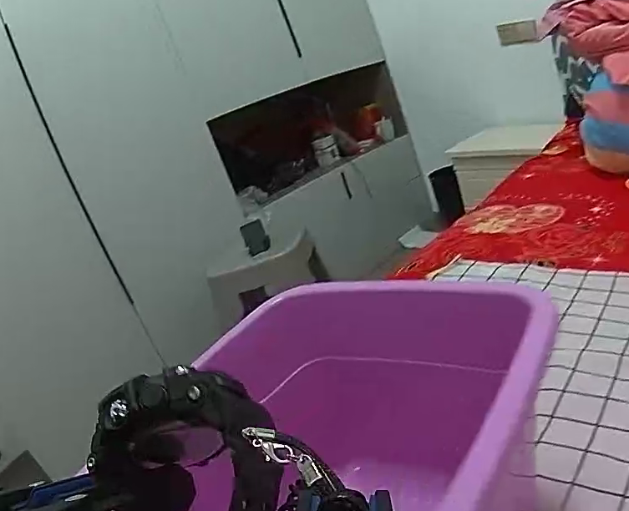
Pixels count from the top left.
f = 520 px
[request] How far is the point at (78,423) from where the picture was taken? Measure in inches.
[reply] 54.8
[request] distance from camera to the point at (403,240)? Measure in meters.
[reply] 2.392
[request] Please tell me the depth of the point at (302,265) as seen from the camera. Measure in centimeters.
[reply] 142.0
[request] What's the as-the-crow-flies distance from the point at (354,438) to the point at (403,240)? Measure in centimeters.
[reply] 198.3
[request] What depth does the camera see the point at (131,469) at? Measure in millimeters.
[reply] 141
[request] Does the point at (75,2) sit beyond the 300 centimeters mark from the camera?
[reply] no
